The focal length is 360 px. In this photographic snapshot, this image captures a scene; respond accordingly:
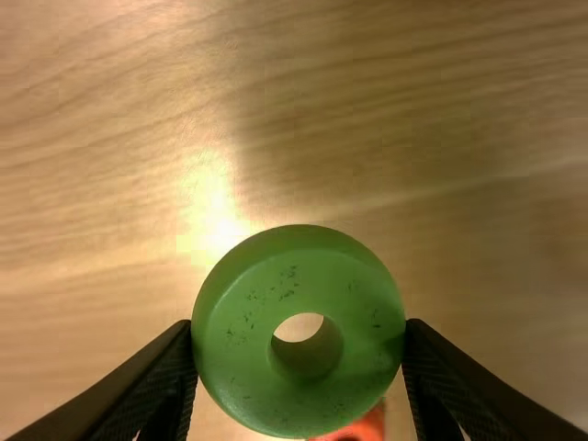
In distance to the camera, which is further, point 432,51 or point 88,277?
point 88,277

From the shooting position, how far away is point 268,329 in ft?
0.254

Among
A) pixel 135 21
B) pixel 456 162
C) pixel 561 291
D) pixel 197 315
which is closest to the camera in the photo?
pixel 197 315

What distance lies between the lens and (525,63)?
5.46 inches

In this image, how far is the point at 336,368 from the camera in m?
0.082

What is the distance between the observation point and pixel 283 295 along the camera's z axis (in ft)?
0.251

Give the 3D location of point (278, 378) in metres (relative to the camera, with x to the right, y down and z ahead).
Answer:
(-0.004, 0.036, 0.080)

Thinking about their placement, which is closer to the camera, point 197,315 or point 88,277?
point 197,315

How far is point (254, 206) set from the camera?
15.8cm

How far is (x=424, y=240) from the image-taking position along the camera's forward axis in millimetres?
166

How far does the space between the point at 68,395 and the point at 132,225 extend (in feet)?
0.372

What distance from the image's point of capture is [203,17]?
0.131 m

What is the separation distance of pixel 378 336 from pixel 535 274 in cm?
13.4

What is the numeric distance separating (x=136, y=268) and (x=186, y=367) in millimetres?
97

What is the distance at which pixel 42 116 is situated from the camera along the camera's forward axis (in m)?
0.142

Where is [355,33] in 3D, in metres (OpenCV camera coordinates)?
(0.022, -0.069, 0.134)

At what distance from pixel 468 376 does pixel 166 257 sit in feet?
0.452
